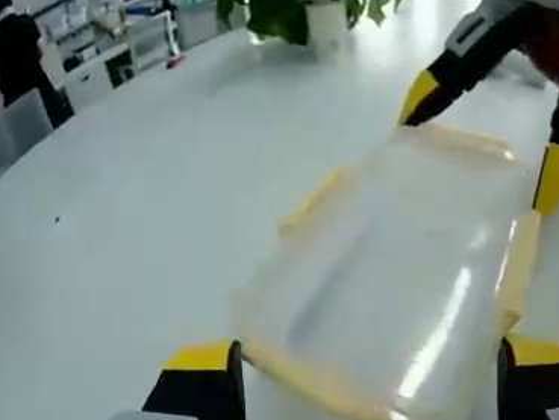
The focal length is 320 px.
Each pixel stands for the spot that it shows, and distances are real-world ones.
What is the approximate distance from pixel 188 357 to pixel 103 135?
0.609 meters

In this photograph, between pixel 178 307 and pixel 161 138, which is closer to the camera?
pixel 178 307

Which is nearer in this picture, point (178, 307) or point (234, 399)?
point (234, 399)

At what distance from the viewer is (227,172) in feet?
1.134

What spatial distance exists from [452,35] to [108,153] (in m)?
0.521

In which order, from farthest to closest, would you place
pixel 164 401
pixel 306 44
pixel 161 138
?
1. pixel 306 44
2. pixel 161 138
3. pixel 164 401

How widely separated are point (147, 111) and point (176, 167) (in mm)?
292

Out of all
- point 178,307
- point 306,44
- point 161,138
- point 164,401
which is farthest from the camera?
point 306,44

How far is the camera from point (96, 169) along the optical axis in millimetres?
462

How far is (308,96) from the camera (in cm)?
45.2

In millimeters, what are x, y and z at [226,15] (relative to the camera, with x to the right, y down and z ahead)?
(-122, -352, 522)

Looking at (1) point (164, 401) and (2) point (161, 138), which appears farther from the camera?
(2) point (161, 138)

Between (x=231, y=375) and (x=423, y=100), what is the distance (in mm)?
195

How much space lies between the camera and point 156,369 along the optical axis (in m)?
0.195

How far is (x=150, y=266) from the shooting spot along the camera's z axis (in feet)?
0.885

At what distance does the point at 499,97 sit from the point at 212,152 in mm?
388

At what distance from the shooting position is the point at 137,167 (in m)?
0.418

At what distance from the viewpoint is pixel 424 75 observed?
0.620 feet

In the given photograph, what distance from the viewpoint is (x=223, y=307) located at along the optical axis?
0.726 ft

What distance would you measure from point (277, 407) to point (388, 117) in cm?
32.5

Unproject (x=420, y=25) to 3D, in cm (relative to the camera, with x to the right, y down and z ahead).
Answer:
(35.6, -51.0, 71.2)

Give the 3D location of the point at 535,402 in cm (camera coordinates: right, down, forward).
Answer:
(5.7, 5.0, 4.9)

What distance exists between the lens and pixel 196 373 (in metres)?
0.089
